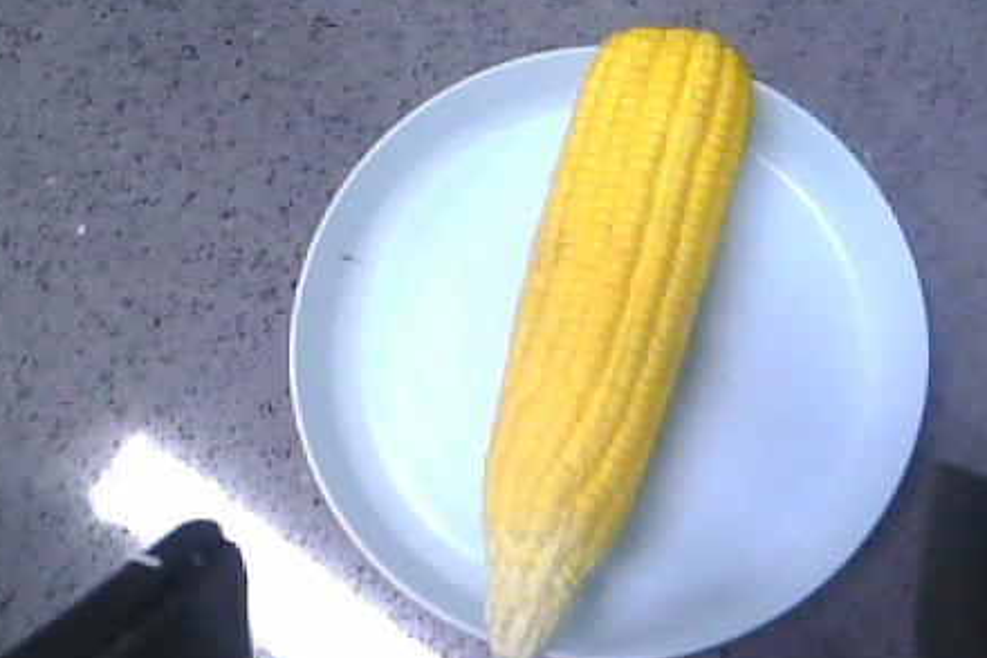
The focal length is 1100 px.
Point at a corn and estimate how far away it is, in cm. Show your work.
Position in the image: (611, 340)
Edge pixels: (516, 318), (679, 369)
Size in the image = √((679 − 516)² + (369 − 318)²) = 171 px
Real size ≈ 4.7 cm
Distance from the camera = focal length × real size / size in the image = 1100 × 4.7 / 171 = 30.2 cm
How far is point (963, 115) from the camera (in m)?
0.356
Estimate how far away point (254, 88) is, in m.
0.368
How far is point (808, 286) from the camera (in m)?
0.337
